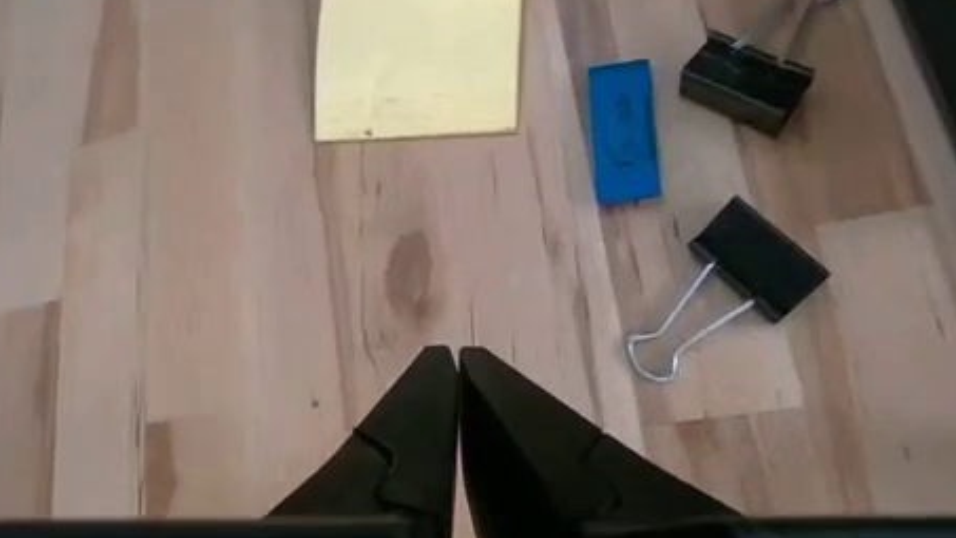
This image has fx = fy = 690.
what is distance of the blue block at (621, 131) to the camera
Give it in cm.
21.5

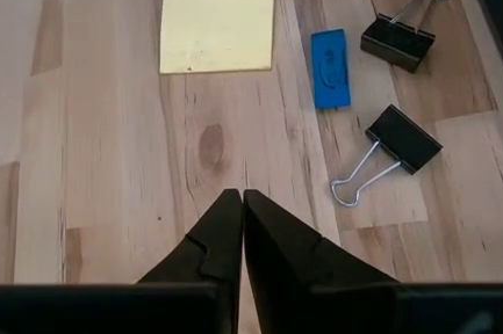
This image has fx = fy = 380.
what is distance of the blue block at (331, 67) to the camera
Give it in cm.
21.4

